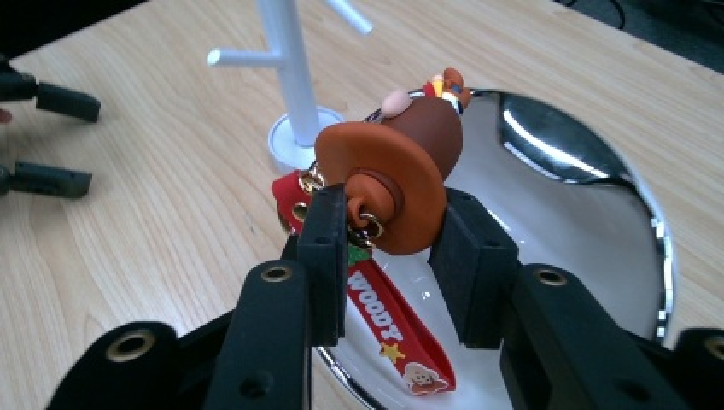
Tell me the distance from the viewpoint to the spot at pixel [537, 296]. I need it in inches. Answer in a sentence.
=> The camera sees the spot at pixel [537, 296] at a depth of 2.5 in.
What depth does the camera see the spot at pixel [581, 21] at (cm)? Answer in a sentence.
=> The distance between the lens and the spot at pixel [581, 21] is 33.5 cm.
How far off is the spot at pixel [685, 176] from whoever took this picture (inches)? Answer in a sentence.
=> The camera is separated from the spot at pixel [685, 176] by 9.4 in.
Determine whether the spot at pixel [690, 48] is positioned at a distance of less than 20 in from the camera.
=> No
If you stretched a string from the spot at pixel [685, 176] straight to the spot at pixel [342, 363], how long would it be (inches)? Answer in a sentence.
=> Measured in 3D, the distance from the spot at pixel [685, 176] to the spot at pixel [342, 363] is 10.0 in.
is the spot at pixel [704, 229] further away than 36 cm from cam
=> No
